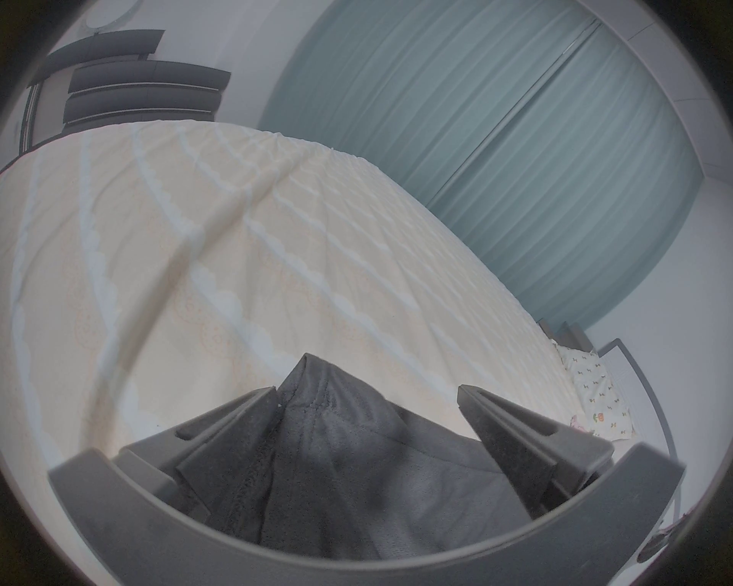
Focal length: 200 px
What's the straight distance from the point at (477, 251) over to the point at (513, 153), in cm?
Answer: 69.2 centimeters
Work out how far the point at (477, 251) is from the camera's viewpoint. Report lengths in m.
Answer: 1.234 meters
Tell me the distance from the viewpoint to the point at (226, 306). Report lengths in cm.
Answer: 10.9 centimeters
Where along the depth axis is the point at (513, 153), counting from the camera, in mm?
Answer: 869 millimeters
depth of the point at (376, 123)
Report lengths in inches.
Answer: 42.9 inches
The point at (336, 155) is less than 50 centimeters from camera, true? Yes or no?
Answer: no
